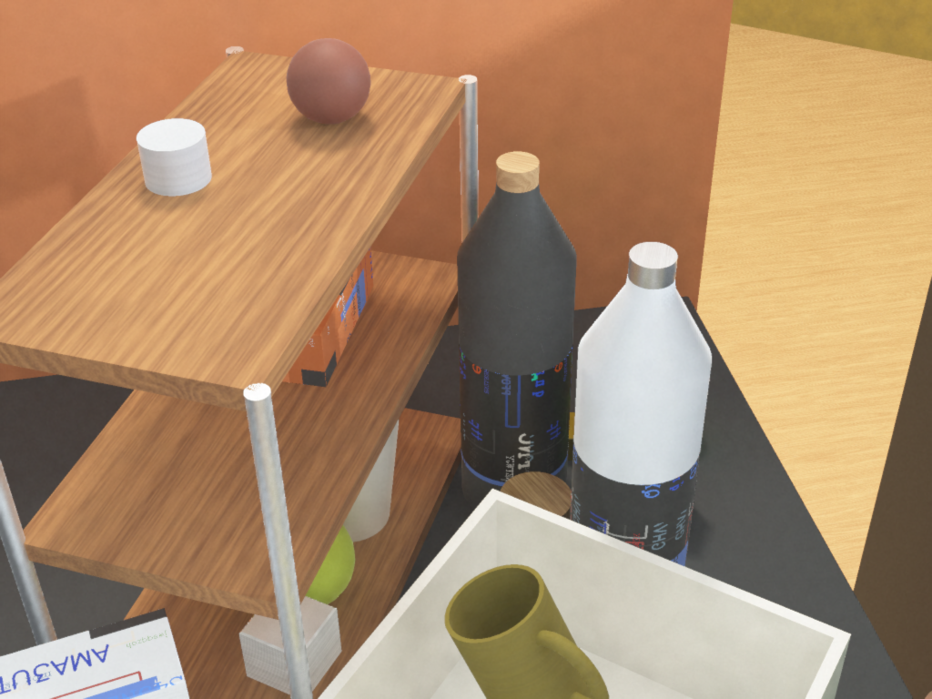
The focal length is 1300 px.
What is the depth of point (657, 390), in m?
0.827
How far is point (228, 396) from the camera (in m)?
0.673
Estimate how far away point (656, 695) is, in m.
0.923
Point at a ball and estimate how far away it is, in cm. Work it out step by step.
Pixel: (328, 81)
Edge pixels: (298, 50), (358, 110)
Size in the image = √((358 − 298)² + (110 − 50)²) = 85 px
Actual size ≈ 5.5 cm
Distance = focal length × actual size ÷ size in the image = 1300 × 5.5 ÷ 85 = 84.1 cm
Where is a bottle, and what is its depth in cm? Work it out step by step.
Pixel: (641, 411)
Edge pixels: (576, 392), (704, 408)
Size in the image = √((704 − 576)² + (408 − 392)²) = 129 px
Actual size ≈ 8.5 cm
Distance = focal length × actual size ÷ size in the image = 1300 × 8.5 ÷ 129 = 85.7 cm
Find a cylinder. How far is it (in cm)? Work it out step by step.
Pixel: (174, 157)
Edge pixels: (167, 119), (181, 195)
Size in the image = √((181 − 167)² + (195 − 119)²) = 77 px
Actual size ≈ 5.1 cm
Distance = focal length × actual size ÷ size in the image = 1300 × 5.1 ÷ 77 = 86.1 cm
